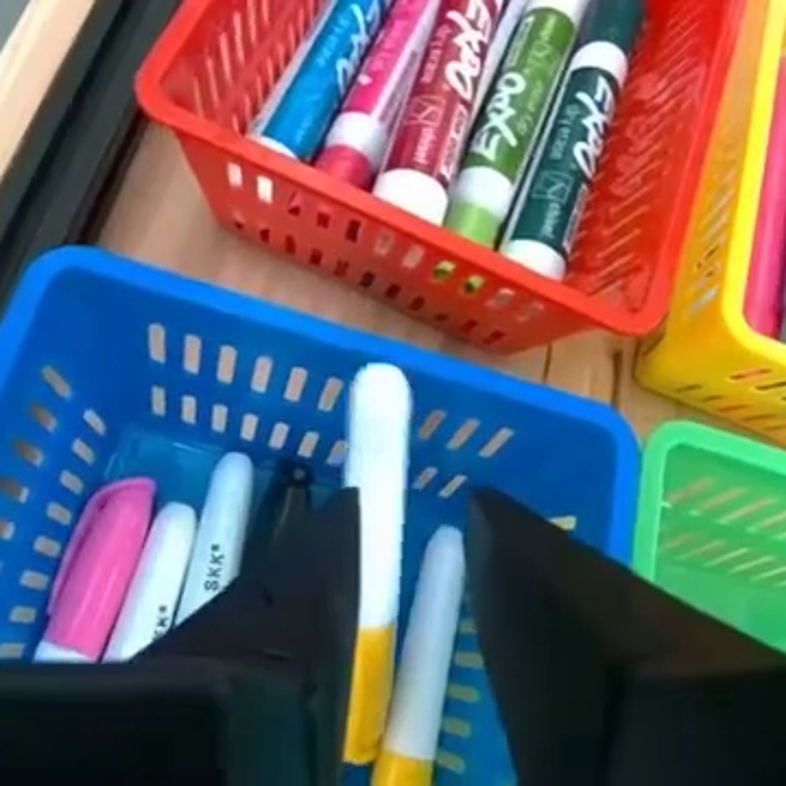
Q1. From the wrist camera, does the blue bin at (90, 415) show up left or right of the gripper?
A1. Left

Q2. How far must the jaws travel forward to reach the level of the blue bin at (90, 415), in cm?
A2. Approx. 4.2 cm

